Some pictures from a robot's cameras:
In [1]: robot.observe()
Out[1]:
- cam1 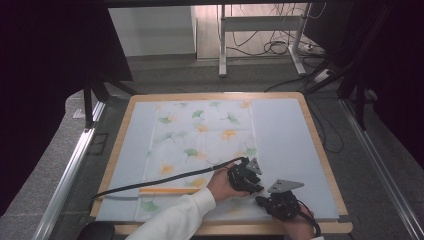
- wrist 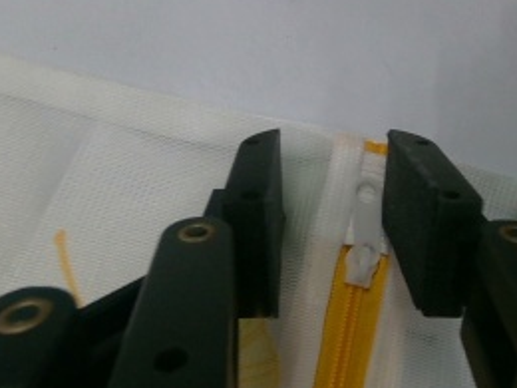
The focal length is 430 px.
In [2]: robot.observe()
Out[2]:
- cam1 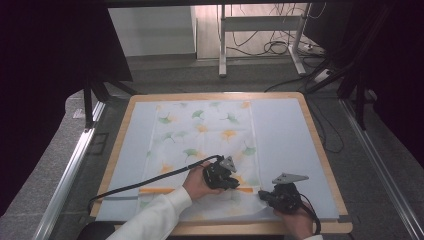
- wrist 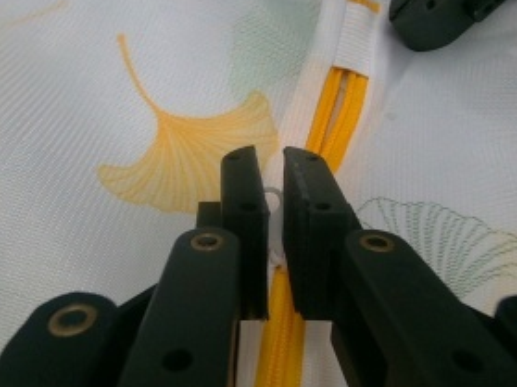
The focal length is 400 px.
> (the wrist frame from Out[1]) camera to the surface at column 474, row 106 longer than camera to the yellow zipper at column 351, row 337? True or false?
true
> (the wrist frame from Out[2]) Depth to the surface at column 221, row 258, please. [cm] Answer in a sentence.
The z-distance from the camera to the surface at column 221, row 258 is 6.6 cm.
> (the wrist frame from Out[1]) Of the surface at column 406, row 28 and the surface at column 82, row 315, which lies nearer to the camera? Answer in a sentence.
Of the two, the surface at column 406, row 28 and the surface at column 82, row 315, the one nearest the camera is the surface at column 82, row 315.
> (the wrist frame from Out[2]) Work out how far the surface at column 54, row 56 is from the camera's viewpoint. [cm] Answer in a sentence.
The camera is separated from the surface at column 54, row 56 by 11.6 cm.
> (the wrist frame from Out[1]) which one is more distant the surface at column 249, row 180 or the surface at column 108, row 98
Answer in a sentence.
Of the surface at column 249, row 180 and the surface at column 108, row 98, the camera is farther from the surface at column 108, row 98.
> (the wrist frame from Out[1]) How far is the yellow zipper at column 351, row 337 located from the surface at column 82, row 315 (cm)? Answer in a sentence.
Measured point to point, the yellow zipper at column 351, row 337 and the surface at column 82, row 315 are 5.8 cm apart.
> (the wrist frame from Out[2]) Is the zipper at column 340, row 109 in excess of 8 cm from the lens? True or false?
true
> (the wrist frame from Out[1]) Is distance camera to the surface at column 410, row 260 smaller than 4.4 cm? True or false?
false
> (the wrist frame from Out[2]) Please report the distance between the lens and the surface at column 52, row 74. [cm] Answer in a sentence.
Measured from the camera, the surface at column 52, row 74 is 11.4 cm away.
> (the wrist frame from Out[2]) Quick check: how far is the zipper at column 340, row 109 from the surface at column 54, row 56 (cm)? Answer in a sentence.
distance from the zipper at column 340, row 109 to the surface at column 54, row 56 is roughly 8.7 cm
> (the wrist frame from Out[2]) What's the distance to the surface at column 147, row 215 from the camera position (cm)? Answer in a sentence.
Relative to the camera, the surface at column 147, row 215 sits at a depth of 10.5 cm.
